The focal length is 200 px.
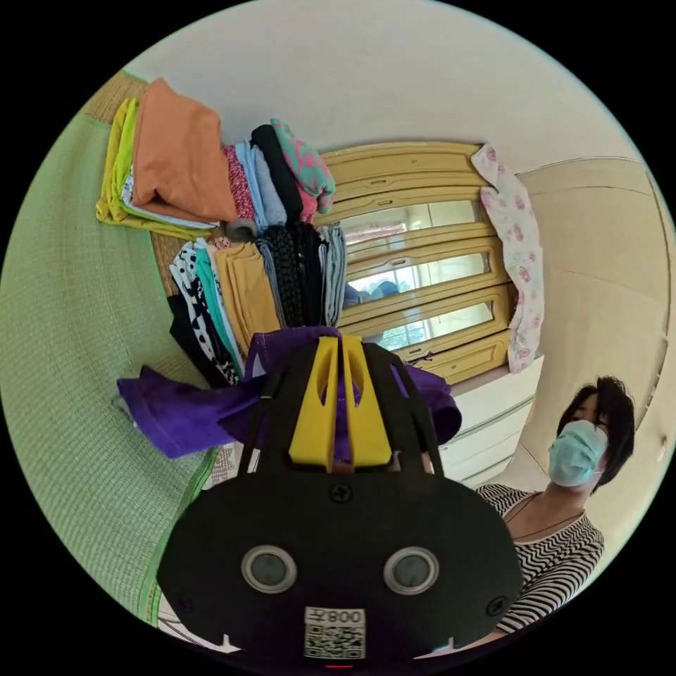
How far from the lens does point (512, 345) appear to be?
1.172m

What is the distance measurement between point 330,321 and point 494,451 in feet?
7.077

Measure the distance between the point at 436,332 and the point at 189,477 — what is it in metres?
1.325

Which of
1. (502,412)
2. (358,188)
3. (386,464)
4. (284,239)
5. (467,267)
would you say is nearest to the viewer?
(386,464)

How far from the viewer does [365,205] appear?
0.860m

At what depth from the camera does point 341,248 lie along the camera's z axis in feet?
1.979

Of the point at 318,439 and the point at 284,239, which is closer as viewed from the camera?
the point at 318,439

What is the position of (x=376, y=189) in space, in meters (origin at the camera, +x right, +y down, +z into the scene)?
(0.181, -0.794, 0.823)

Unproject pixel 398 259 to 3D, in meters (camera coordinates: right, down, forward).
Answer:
(0.311, -0.466, 0.997)

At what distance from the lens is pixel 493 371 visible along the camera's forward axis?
1.284m

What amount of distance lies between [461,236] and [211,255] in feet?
4.100

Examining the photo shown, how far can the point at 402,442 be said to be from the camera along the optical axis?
6.5 centimetres

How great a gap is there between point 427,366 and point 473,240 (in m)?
0.859

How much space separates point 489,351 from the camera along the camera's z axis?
121.2 centimetres

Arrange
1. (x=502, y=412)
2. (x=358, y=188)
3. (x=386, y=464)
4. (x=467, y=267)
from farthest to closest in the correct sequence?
(x=502, y=412) > (x=467, y=267) > (x=358, y=188) > (x=386, y=464)

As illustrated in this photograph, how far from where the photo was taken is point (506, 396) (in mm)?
1292

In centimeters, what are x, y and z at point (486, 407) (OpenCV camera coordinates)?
(118.6, 50.9, 131.7)

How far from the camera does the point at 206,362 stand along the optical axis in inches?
13.04

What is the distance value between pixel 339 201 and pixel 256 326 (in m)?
0.834

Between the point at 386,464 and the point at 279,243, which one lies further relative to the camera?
the point at 279,243

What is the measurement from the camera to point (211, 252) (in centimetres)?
30.4

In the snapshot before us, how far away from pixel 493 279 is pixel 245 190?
1.427 metres

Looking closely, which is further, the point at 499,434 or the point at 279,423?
the point at 499,434
